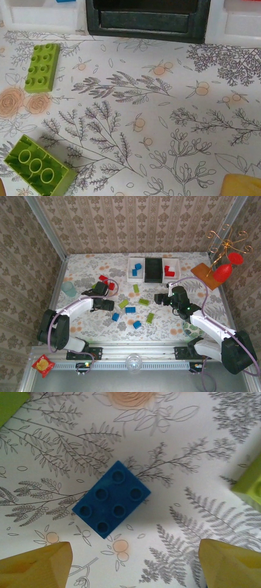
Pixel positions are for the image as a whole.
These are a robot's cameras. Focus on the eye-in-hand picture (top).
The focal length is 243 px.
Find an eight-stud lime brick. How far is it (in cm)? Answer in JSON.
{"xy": [42, 67], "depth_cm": 28.3}
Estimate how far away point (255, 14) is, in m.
0.199
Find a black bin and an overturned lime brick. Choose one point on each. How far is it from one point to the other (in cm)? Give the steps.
Black bin: pixel (152, 22), depth ≈ 23.7 cm
Overturned lime brick: pixel (40, 167), depth ≈ 21.7 cm
Difference across the image ≈ 17.2 cm
Depth difference = 23.7 − 21.7 = 2.0 cm
Total distance = √(difference across the image² + depth difference²) = √(17.2² + 2.0²) = 17.3 cm
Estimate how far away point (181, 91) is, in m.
0.236
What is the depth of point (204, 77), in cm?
23.6
